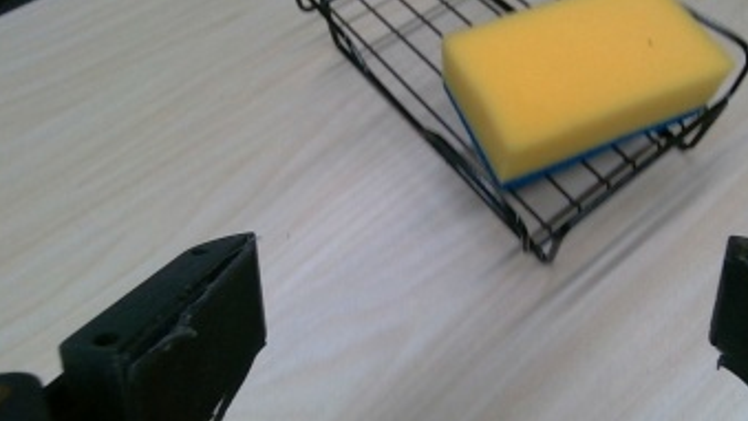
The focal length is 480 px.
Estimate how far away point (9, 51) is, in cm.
32.1
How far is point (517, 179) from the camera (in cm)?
21.2
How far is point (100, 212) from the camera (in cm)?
26.1
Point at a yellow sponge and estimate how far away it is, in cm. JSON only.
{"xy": [574, 73], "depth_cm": 20.5}
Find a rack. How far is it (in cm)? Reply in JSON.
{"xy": [393, 12], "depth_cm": 32.0}
